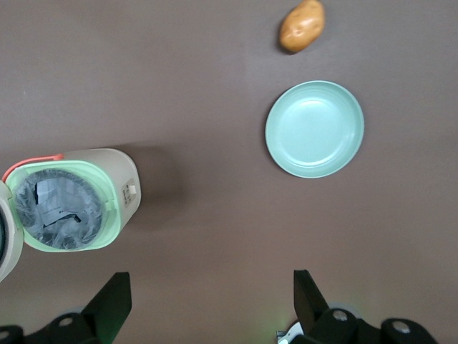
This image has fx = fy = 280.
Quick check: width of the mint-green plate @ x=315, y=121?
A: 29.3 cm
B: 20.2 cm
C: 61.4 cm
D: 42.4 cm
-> B
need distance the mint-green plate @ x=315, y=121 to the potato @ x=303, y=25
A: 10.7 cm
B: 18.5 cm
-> B
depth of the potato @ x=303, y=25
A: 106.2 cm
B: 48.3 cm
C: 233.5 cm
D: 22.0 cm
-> B
